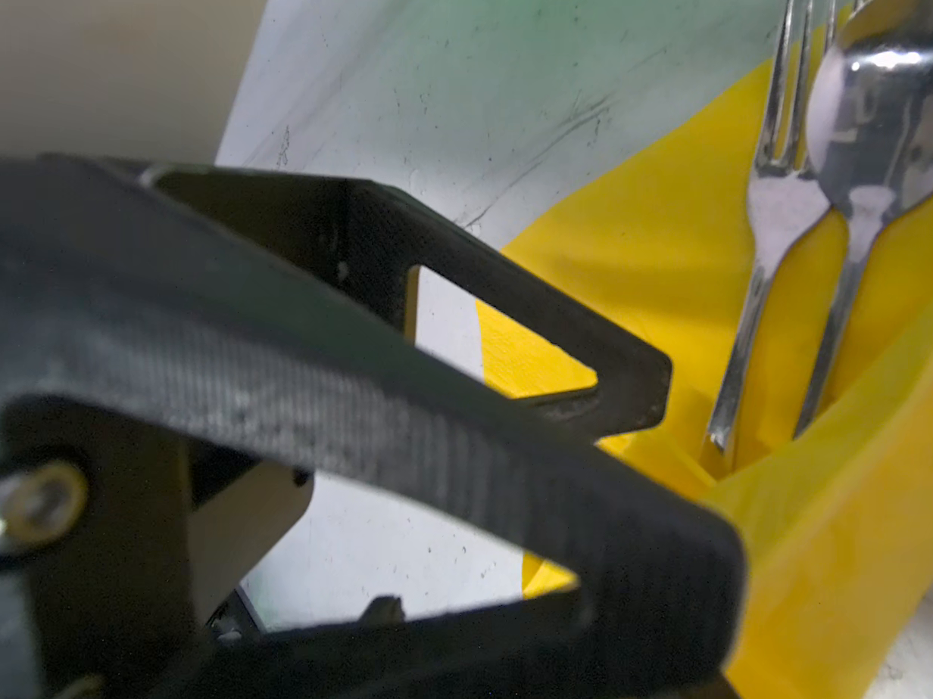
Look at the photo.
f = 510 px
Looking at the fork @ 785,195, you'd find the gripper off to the left in this shot.
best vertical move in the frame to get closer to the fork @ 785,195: up
